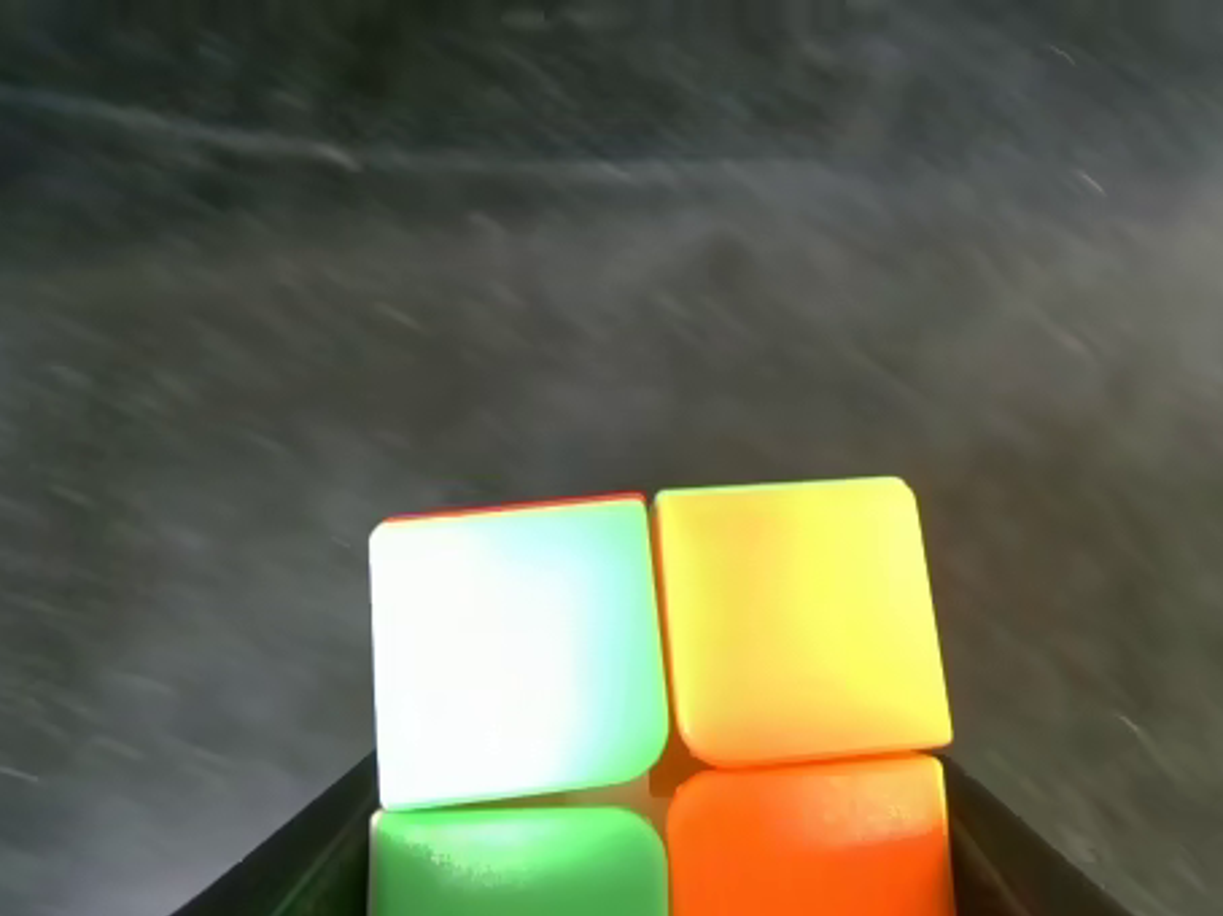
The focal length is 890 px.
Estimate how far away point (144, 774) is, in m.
0.163
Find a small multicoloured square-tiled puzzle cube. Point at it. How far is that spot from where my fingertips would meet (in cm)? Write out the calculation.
Where the fingertips would meet: pixel (671, 764), depth ~ 9.9 cm
Small multicoloured square-tiled puzzle cube: pixel (532, 594), depth ~ 8.1 cm
Ahead = object depth - fingertip depth = 8.1 - 9.9 = -1.8 cm
Right of the fingertips ~ -1.3 cm
Down from the fingertips ~ -2.1 cm
Distance = sqrt(ahead**2 + right**2 + down**2) = sqrt((-1.8)**2 + (-1.3)**2 + (-2.1)**2) = 3.1 cm
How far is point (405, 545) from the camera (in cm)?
8.3
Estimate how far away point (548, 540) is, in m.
0.083
